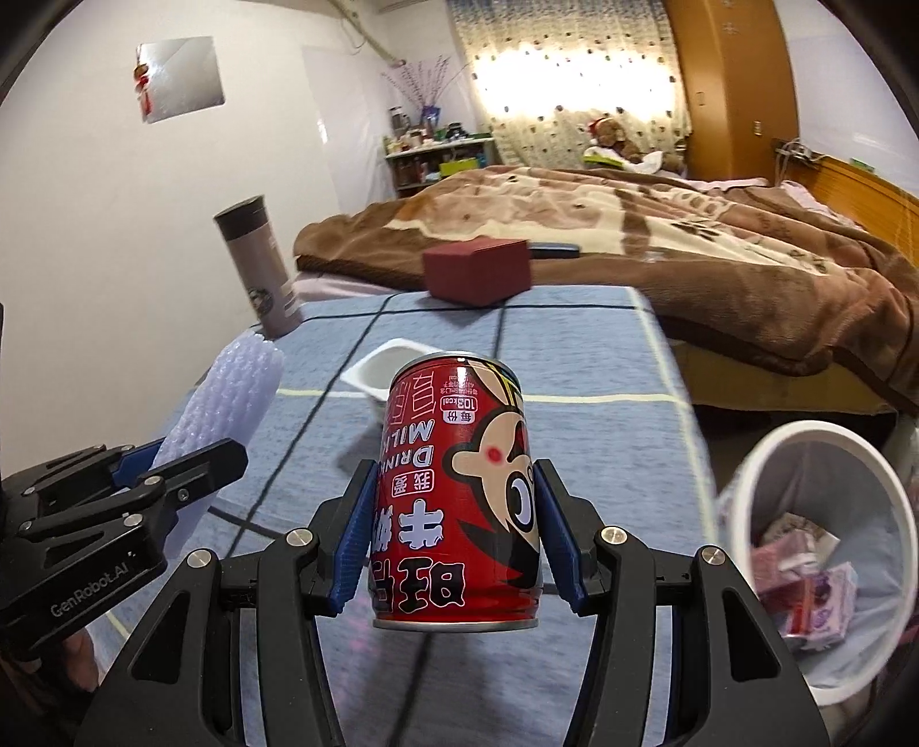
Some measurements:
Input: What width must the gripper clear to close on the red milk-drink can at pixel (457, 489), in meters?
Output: I'd put it at 0.046m.
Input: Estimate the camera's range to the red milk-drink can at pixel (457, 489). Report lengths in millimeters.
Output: Looks like 89mm.
